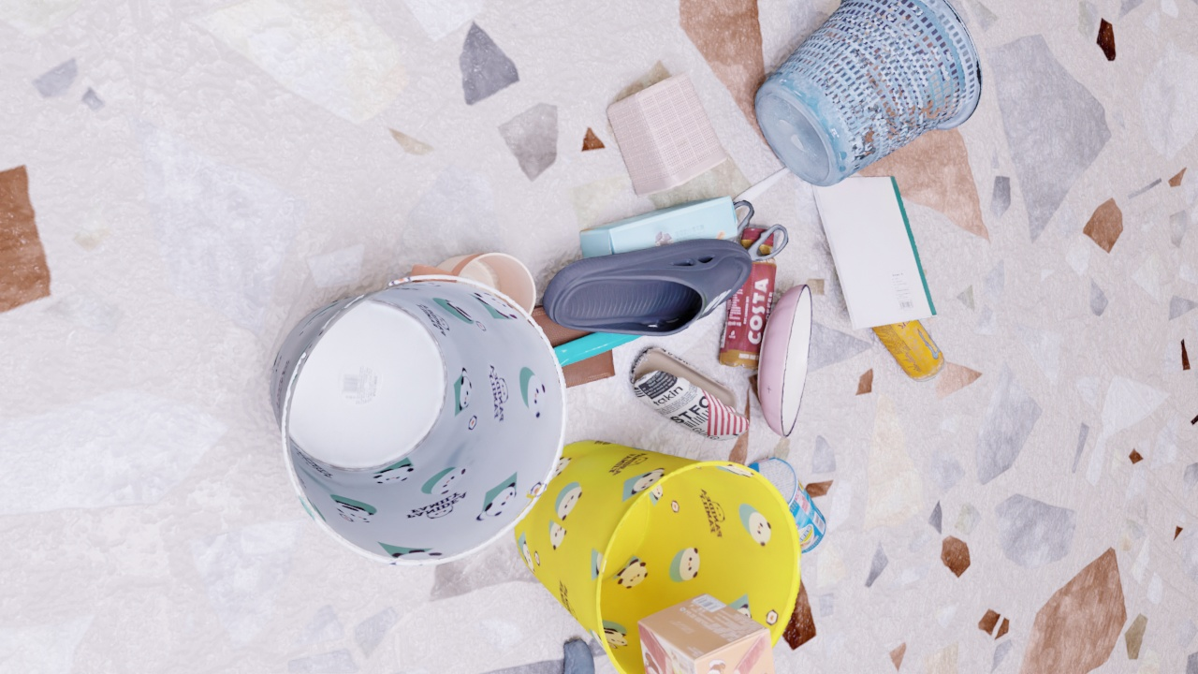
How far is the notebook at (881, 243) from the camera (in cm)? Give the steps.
Opposite edges: (851, 176), (896, 323)
Physical size across the view ≈ 20.7 cm
Apparent size = √((896 − 851)² + (323 − 176)²) = 154 px
Focal length ≈ 860 px
Distance = focal length × physical size / apparent size = 860 × 20.7 / 154 = 115.6 cm
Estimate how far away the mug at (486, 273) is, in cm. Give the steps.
Opposite edges: (413, 265), (536, 302)
Physical size across the view ≈ 13.1 cm
Apparent size = √((536 − 413)² + (302 − 265)²) = 128 px
Distance = focal length × physical size / apparent size = 860 × 13.1 / 128 = 88.0 cm
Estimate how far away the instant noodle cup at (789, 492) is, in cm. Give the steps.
Opposite edges: (764, 458), (818, 545)
Physical size across the view ≈ 13.2 cm
Apparent size = √((818 − 764)² + (545 − 458)²) = 102 px
Distance = focal length × physical size / apparent size = 860 × 13.2 / 102 = 111.3 cm
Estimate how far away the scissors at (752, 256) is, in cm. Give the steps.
Opposite edges: (738, 200), (699, 319)
Physical size across the view ≈ 15.3 cm
Apparent size = √((738 − 699)² + (319 − 200)²) = 125 px
Distance = focal length × physical size / apparent size = 860 × 15.3 / 125 = 105.3 cm
